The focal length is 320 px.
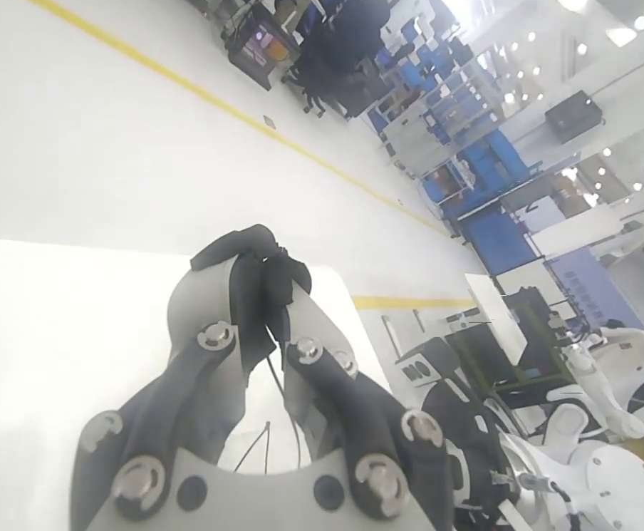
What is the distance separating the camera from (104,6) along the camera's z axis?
164.1 cm

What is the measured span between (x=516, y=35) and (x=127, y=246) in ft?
25.030

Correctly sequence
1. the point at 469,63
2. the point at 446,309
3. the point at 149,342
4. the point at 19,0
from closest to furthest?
the point at 149,342
the point at 19,0
the point at 446,309
the point at 469,63

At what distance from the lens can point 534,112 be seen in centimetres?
616.4

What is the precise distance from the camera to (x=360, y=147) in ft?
14.508

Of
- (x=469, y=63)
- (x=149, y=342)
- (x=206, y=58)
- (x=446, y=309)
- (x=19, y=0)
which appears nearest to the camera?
(x=149, y=342)

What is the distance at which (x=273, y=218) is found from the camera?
6.501 ft

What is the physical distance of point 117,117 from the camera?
53.04 inches

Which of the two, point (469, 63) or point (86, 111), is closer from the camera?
point (86, 111)

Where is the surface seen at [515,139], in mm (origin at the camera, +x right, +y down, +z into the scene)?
(3296, -2231, 6333)

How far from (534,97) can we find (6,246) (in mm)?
7917

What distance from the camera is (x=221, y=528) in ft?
0.197

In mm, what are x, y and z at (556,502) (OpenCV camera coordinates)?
(190, 199, 305)

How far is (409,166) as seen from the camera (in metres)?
5.711

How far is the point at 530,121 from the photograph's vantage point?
6.210m

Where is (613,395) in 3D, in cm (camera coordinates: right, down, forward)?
(143.4, 66.0, 189.4)

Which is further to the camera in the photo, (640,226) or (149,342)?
(640,226)

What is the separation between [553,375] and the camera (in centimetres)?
255.5

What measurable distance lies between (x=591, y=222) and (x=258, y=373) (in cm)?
769.6

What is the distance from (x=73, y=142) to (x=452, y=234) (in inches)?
233.59

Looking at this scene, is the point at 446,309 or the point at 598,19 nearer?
the point at 446,309

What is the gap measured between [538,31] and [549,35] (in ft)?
0.602

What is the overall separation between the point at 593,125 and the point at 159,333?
739.9 cm
